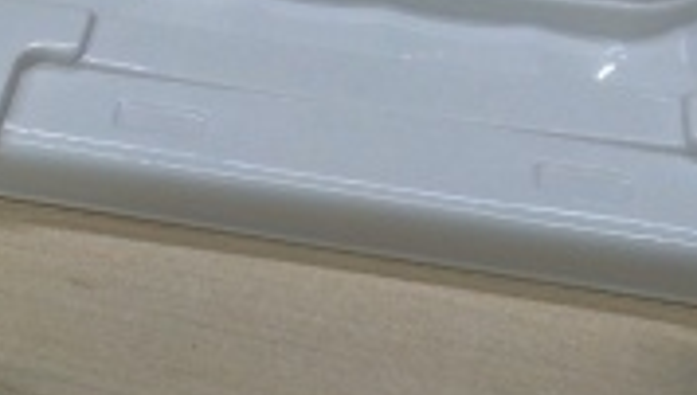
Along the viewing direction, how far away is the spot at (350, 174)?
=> 0.106 m.
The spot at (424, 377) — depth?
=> 0.103 m.
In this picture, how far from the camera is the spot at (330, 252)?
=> 0.111 m.
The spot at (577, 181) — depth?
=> 0.109 m.
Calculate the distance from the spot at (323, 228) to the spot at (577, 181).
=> 0.031 m.
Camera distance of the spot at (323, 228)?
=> 0.107 m.
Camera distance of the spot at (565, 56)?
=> 0.127 m.
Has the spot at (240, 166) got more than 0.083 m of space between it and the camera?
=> Yes.
